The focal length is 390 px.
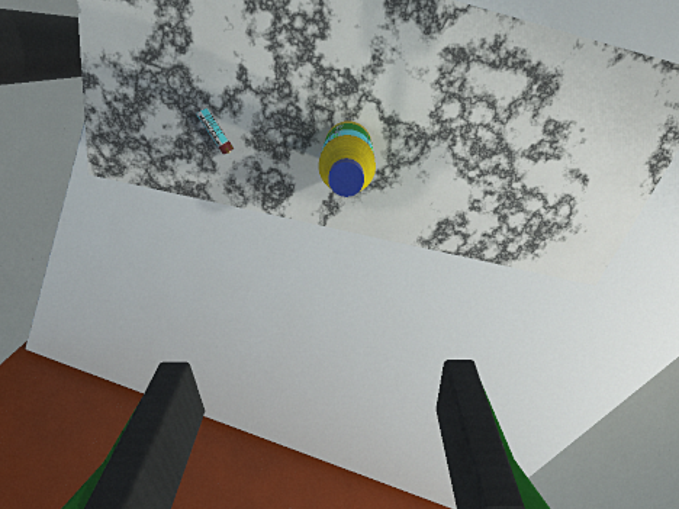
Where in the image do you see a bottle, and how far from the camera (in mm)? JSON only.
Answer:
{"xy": [347, 158], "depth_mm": 331}

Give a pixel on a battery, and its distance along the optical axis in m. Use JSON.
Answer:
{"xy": [215, 131], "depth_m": 0.430}

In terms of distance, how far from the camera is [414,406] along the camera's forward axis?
2.088ft

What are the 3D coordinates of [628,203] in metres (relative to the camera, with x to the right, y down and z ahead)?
(0.351, -0.062, 0.465)

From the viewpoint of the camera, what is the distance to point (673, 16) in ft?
1.226

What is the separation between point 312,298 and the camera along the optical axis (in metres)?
0.545

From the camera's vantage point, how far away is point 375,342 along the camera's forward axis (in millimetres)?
578

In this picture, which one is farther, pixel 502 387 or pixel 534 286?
pixel 502 387

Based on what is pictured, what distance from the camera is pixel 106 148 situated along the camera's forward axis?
457mm

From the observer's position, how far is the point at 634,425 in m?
1.785

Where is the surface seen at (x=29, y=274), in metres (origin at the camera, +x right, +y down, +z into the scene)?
(-1.153, 0.075, 1.509)

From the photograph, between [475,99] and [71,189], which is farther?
[71,189]

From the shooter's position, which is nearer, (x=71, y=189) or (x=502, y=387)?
(x=71, y=189)

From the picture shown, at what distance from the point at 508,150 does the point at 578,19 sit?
137 mm

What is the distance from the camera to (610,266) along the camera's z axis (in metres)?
0.505

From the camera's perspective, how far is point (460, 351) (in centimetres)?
58.0

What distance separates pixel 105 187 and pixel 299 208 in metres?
0.234

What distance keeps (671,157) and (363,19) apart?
0.380 m

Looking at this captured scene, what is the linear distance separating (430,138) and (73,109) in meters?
1.244
